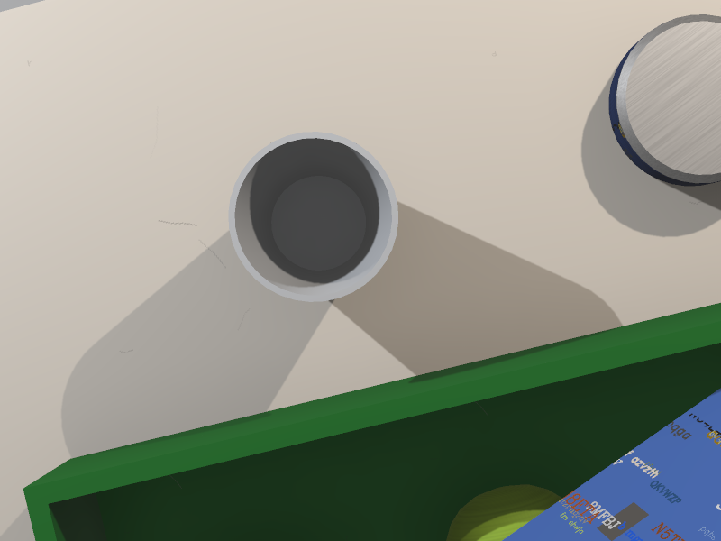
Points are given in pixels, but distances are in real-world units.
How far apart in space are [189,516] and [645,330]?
25.5 cm

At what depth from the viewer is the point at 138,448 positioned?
0.816m

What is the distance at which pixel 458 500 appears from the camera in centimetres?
85.7

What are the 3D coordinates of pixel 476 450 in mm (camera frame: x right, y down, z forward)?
(60, 93, 857)

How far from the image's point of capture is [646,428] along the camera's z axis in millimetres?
857

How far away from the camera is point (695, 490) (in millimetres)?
711

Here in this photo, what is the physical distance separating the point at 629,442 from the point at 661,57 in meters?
0.199

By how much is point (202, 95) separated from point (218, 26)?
37 millimetres

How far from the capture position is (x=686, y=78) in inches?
32.49

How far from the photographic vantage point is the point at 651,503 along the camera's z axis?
0.716 m

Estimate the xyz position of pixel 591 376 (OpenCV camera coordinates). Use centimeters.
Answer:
(12.0, 5.5, 85.7)

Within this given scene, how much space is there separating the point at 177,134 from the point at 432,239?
143 mm

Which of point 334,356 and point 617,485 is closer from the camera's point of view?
point 617,485

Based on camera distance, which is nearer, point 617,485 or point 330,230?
point 617,485

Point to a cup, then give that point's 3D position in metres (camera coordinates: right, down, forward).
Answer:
[313,216], at (-0.025, -0.028, 0.856)

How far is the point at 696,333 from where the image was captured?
0.740 metres

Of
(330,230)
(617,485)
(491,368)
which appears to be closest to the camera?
(617,485)

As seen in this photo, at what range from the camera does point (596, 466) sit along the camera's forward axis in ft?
2.811
